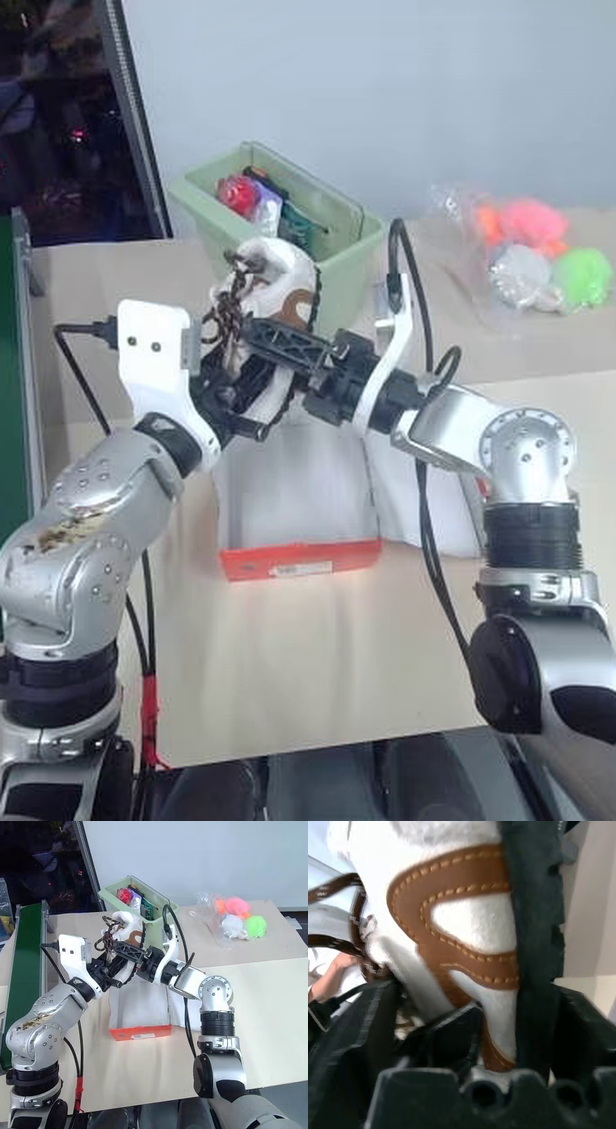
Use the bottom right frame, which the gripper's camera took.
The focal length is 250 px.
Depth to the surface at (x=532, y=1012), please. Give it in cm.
7.5 cm.
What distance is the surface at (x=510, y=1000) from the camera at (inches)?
2.9 in.
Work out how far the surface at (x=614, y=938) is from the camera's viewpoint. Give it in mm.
319 mm.
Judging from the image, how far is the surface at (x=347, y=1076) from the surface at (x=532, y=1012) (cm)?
5.2 cm.
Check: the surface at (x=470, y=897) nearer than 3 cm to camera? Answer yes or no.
No.
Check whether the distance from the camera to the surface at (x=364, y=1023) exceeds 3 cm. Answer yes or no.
Yes.
